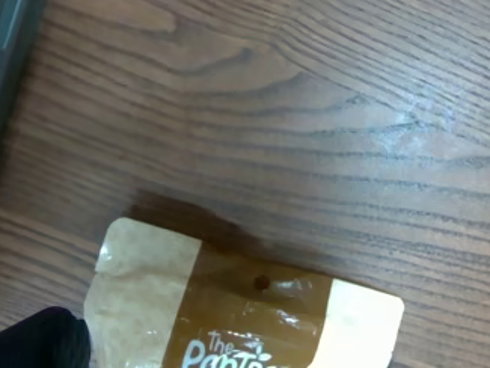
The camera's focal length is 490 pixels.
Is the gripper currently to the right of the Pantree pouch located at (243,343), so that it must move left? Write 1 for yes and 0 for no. 1
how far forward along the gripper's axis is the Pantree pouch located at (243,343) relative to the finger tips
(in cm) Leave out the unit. 10
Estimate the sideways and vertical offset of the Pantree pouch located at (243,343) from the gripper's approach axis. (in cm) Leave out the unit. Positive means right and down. (-3, 10)
